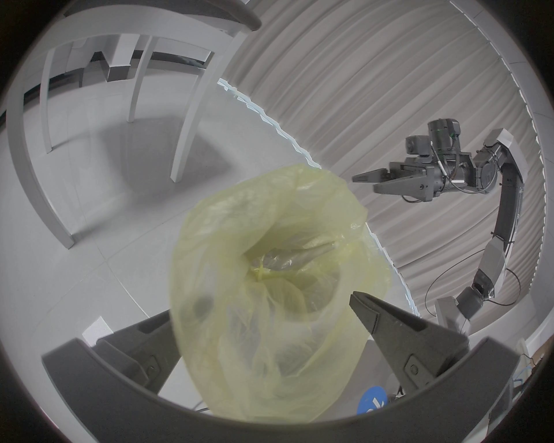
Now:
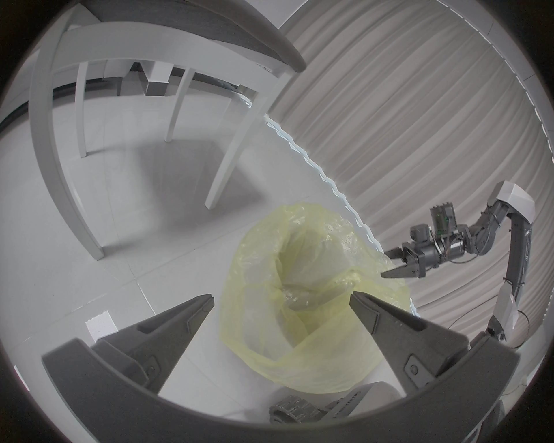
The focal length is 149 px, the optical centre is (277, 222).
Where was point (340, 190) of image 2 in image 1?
[314, 159]
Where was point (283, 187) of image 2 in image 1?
[254, 157]
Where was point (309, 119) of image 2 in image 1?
[280, 90]
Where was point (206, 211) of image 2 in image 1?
[172, 184]
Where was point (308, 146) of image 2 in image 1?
[279, 117]
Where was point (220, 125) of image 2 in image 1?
[184, 101]
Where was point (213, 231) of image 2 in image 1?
[181, 203]
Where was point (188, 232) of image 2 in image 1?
[155, 206]
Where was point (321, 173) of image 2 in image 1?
[294, 144]
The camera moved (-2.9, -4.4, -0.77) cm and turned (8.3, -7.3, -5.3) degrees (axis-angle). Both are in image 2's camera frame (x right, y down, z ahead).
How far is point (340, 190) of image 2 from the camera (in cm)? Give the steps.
Same point in image 1: (314, 159)
Lens distortion: small
Corrected for the turn = (314, 159) rotated by (-8.3, 7.3, 5.3) degrees = (337, 186)
Shift in y = 186 − 190 = -4 px, too small to triangulate
Estimated depth ≈ 132.8 cm
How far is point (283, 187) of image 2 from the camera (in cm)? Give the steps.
Same point in image 1: (254, 157)
Lens distortion: small
Corrected for the turn = (254, 157) rotated by (-8.3, 7.3, 5.3) degrees = (279, 181)
Shift in y = 181 − 187 = -6 px, too small to triangulate
Estimated depth ≈ 80.5 cm
